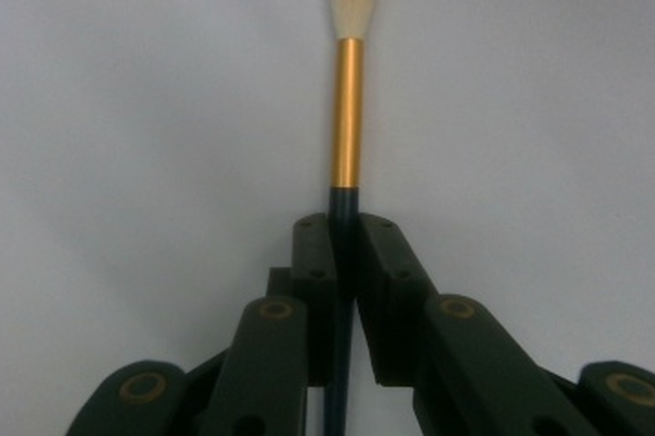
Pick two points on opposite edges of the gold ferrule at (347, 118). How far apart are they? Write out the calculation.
Actual span: about 3.7 cm
Opposite edges: (345, 186), (351, 39)
Span in the image = sqrt((351 - 345)^2 + (186 - 39)^2) = 147 px
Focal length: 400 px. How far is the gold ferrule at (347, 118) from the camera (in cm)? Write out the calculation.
Depth = focal length * actual span / span in the image = 400 * 3.7 / 147 = 10.1 cm
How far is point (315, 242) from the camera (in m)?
0.084
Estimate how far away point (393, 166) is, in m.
0.110
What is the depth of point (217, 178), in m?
0.112
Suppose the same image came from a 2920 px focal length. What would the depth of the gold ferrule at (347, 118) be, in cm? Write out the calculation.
Depth = focal length * actual span / span in the image = 2920 * 3.7 / 147 = 73.5 cm
